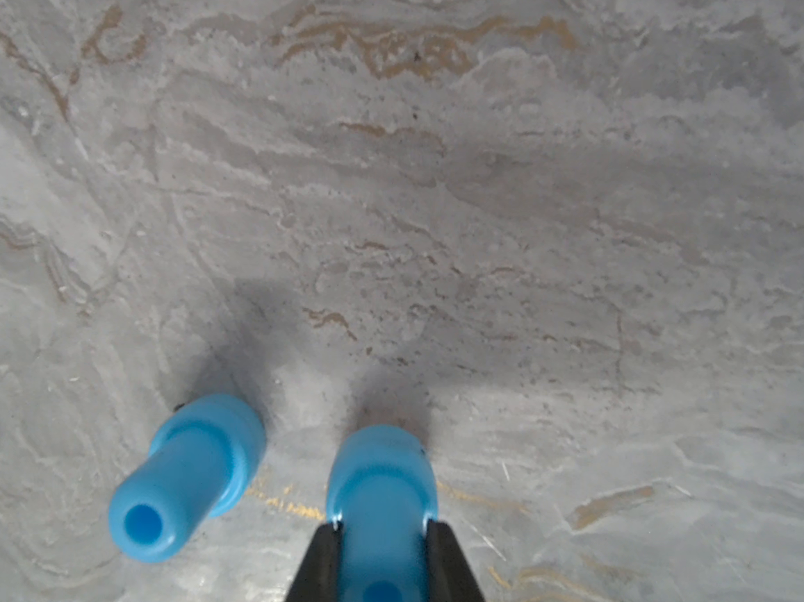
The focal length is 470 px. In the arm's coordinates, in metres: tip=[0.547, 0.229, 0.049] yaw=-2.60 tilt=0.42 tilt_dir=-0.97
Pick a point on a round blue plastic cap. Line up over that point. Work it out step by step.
Round blue plastic cap: pixel (192, 478)
Going straight down, the gripper lands at: (390, 552)
Gap right in the picture: about -0.044 m
Gap up in the picture: about 0.011 m
Picture right, in the arm's axes = (cos(yaw), sin(yaw)) = (cos(-2.60), sin(-2.60)) = (-0.857, -0.516)
Picture up, in the arm's axes = (-sin(yaw), cos(yaw)) = (0.516, -0.857)
Move = gap right * picture right + gap up * picture up = -0.044 * (-0.857, -0.516) + 0.011 * (0.516, -0.857) = (0.043, 0.013) m
New position = tip + move = (0.547, 0.229) + (0.043, 0.013) = (0.590, 0.242) m
Length of the move = sqrt(0.043^2 + 0.013^2) = 0.045 m
Already lined up (within 0.02 m)? 0.045 >= 0.02, so no
